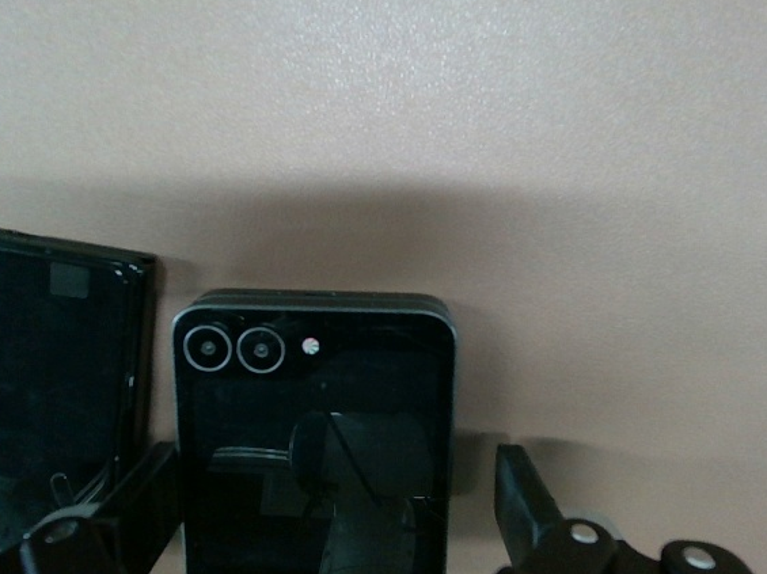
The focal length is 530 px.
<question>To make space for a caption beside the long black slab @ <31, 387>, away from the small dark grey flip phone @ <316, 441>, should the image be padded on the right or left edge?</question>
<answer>Left</answer>
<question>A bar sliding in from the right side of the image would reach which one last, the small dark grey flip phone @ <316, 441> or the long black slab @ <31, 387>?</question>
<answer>The long black slab</answer>
